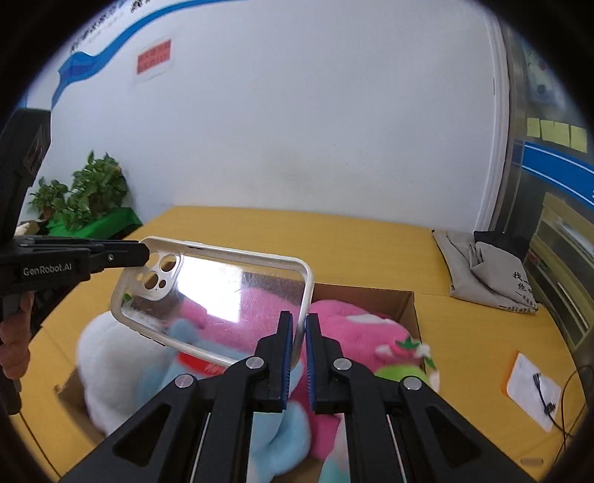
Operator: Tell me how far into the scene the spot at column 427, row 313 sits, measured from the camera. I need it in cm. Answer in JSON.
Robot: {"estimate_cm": 41.0}
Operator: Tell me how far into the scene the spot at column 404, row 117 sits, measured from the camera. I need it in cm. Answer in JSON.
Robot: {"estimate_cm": 59.0}
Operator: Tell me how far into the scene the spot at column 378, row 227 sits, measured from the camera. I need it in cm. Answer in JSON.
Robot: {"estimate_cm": 74.7}
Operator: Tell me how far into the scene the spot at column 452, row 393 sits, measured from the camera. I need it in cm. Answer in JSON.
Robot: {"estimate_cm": 25.3}
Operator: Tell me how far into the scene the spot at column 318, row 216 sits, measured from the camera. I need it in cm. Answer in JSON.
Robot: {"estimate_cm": 81.8}
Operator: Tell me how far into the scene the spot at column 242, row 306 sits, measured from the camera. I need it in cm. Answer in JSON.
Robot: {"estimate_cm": 16.1}
